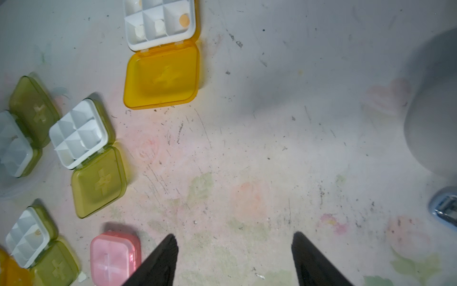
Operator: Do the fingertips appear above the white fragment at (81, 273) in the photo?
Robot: Yes
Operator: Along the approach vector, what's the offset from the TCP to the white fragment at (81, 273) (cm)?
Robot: 9 cm
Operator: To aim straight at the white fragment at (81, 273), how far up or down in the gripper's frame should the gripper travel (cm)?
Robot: Down: 21 cm
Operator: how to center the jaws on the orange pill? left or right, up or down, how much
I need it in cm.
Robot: Left: 5 cm, up: 13 cm
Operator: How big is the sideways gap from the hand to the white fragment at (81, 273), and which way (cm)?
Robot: Left: 25 cm
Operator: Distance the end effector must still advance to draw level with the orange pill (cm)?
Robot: 16 cm
